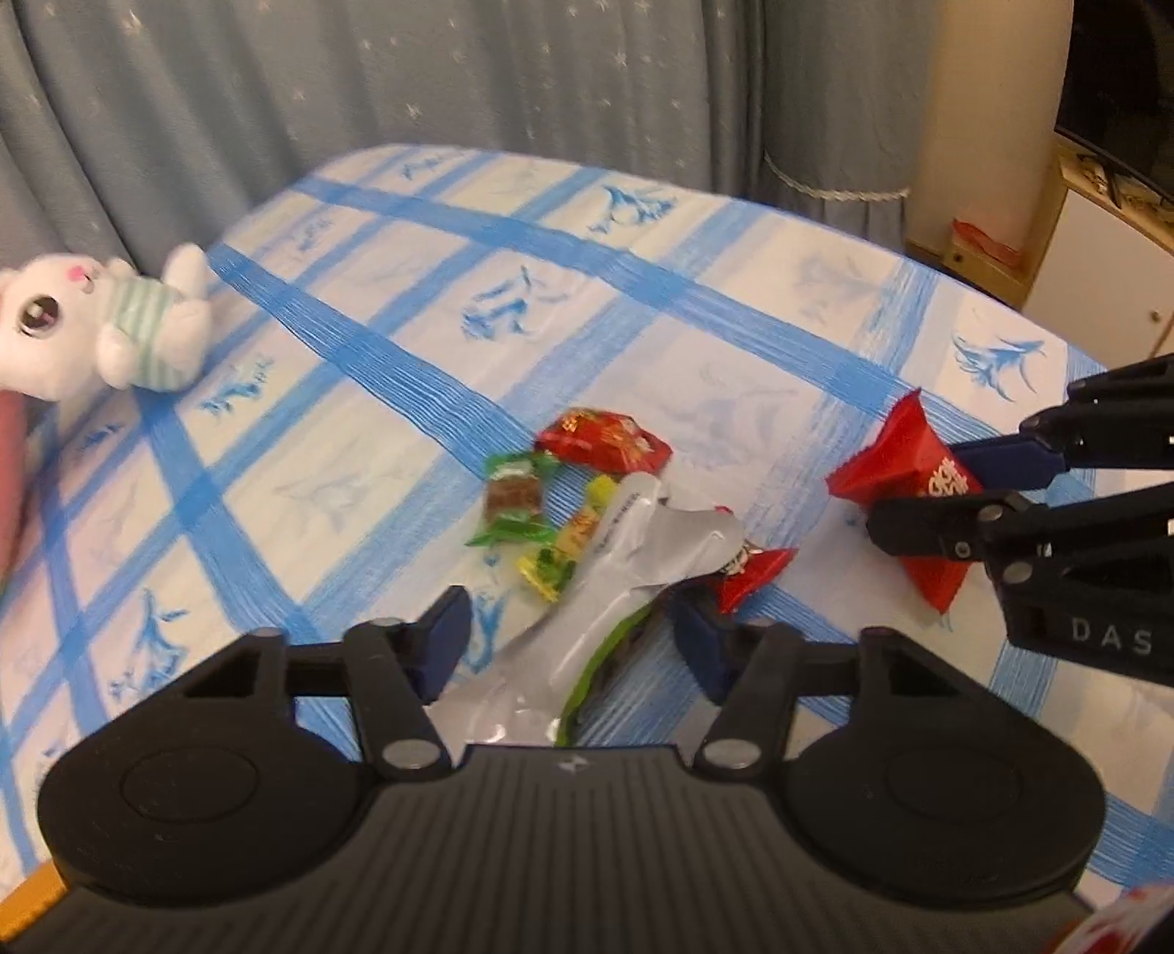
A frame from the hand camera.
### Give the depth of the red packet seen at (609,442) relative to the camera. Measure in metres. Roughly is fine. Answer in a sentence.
Seen from the camera, the red packet seen at (609,442) lies at a depth of 0.19 m.

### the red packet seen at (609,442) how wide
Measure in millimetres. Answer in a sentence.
The width across the red packet seen at (609,442) works out to 21 mm.

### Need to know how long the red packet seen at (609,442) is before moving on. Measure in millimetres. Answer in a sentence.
Judging from the image, the red packet seen at (609,442) is about 46 mm long.

